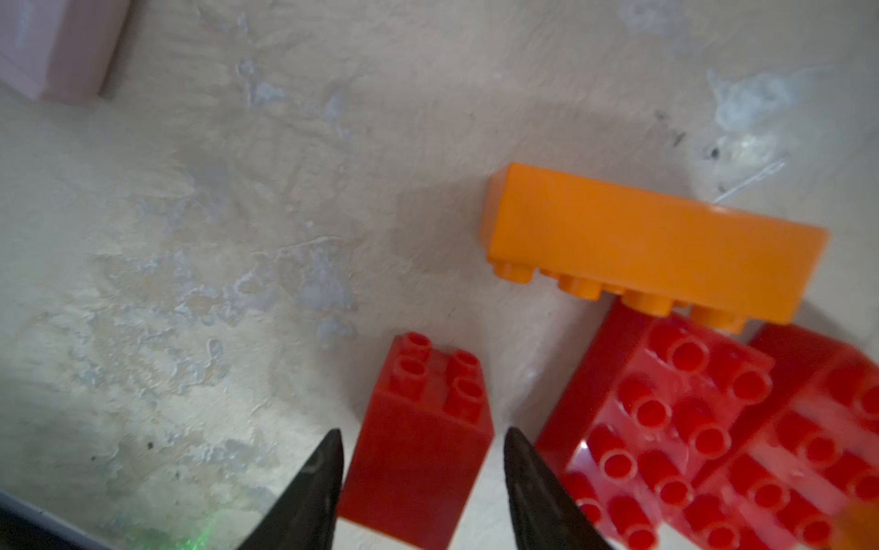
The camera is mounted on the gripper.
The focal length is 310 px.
Q1. Trimming the picture strip by strip from its top, does the small red brick at column 417, row 456 survive longer than the orange brick at column 652, row 243?
A1. yes

Q2. Coming at the small red brick at column 417, row 456 from the side opposite the orange brick at column 652, row 243: is that the right or left in the camera image?
A2. left

Q3. Suppose each object is pasted where the other one was. Is the small red brick at column 417, row 456 now to the left or right of the orange brick at column 652, row 243?
A3. right

